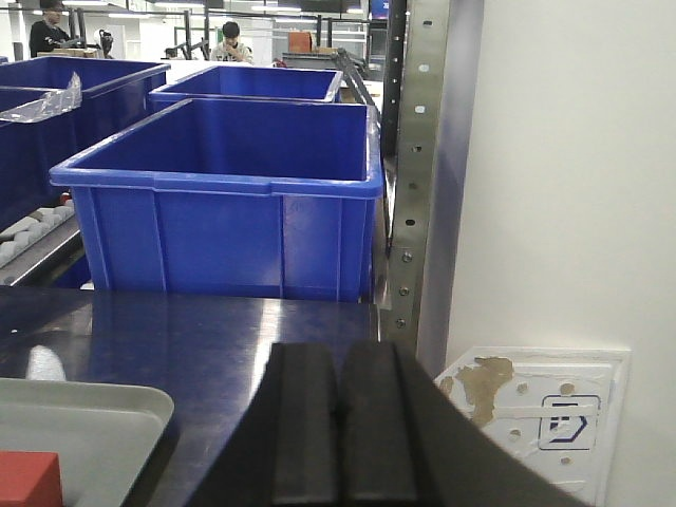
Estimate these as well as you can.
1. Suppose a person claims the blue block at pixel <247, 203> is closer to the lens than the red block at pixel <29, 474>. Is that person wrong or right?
Wrong
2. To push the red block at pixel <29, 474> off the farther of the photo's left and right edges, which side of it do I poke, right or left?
Left
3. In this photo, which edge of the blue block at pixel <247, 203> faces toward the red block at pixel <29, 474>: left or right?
Left
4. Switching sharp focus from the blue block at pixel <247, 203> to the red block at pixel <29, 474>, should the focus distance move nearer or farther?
Nearer
